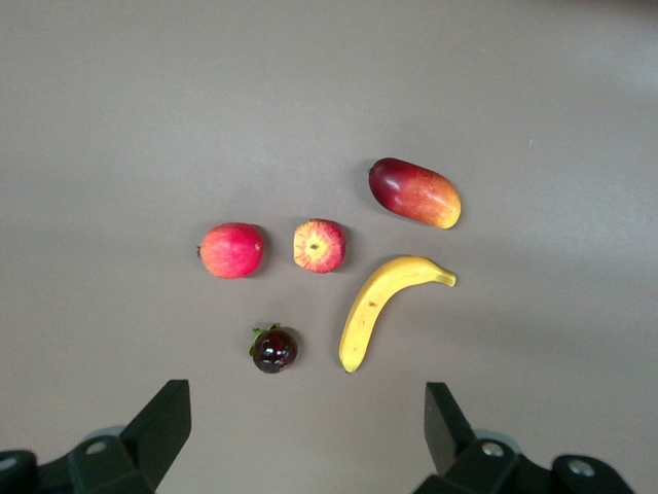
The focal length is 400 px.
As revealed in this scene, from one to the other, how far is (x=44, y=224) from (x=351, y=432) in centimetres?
55.4

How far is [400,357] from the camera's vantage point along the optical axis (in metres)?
0.56

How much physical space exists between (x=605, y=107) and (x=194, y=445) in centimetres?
73.9

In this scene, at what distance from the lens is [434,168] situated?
518 mm

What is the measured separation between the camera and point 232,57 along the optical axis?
53.2 centimetres

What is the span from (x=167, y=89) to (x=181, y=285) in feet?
0.91

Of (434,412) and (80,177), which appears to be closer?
(434,412)

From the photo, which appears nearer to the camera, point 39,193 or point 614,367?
point 614,367

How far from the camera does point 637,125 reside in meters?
0.48

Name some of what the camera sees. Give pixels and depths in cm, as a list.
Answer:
- long curved yellow banana (372, 298): 50.9 cm

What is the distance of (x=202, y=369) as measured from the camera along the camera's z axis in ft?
1.96

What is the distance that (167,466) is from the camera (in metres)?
0.13

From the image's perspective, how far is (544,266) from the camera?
1.693ft

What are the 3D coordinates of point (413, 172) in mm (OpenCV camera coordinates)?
(97, -94, 473)

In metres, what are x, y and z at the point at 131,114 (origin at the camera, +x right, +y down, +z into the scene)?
(-0.285, -0.193, 0.560)

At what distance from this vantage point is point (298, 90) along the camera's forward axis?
52.7 cm

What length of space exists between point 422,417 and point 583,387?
0.717 ft
